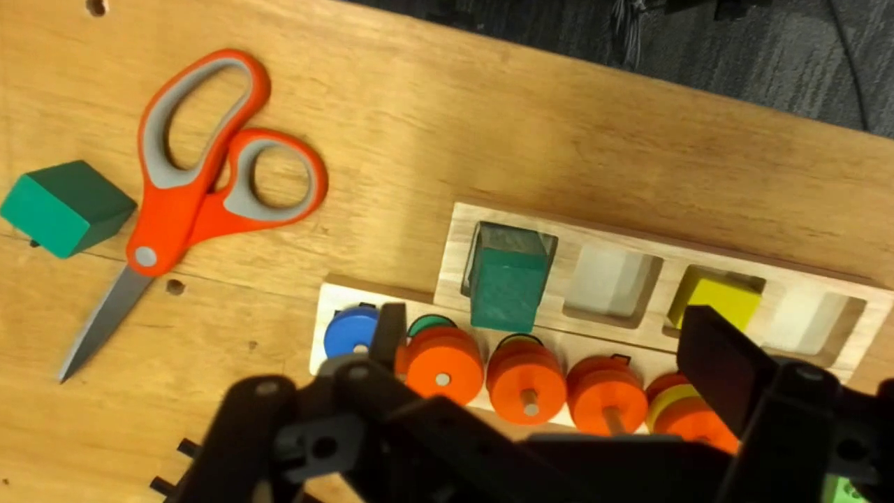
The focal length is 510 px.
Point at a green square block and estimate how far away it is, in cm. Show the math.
Pixel: (508, 289)
Edge pixels: (494, 329), (518, 228)
Apparent span = √((518 − 494)² + (329 − 228)²) = 104 px
Real span ≈ 4.5 cm
Depth = focal length × real span ÷ apparent span = 510 × 4.5 ÷ 104 = 22.1 cm
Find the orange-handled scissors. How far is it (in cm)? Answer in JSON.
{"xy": [168, 216], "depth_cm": 23.6}
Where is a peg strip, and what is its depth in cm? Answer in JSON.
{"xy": [328, 300], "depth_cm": 24.6}
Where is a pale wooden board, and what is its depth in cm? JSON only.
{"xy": [567, 269], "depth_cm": 23.7}
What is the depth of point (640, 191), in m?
0.234
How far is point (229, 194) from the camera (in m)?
0.232
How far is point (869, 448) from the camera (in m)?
0.111
